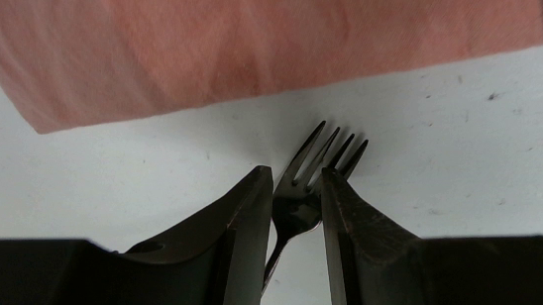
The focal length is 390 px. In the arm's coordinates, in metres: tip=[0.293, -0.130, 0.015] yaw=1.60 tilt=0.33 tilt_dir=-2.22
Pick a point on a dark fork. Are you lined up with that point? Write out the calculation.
Dark fork: pixel (297, 208)
Going straight down, the gripper lands at: (294, 174)
Offset right in the picture ≈ 0.003 m
Offset up in the picture ≈ -0.013 m
Picture right, in the arm's axes = (cos(yaw), sin(yaw)) = (cos(1.60), sin(1.60)) = (-0.029, 1.000)
Picture up, in the arm's axes = (-sin(yaw), cos(yaw)) = (-1.000, -0.029)
Move = offset right × picture right + offset up × picture up = 0.003 × (-0.029, 1.000) + (-0.013) × (-1.000, -0.029) = (0.013, 0.003) m
Target = tip + move = (0.293, -0.130) + (0.013, 0.003) = (0.306, -0.127) m
Distance to move = √(0.013² + 0.003²) = 0.013 m
Lined up (within 0.02 m)? 0.013 < 0.02, so yes
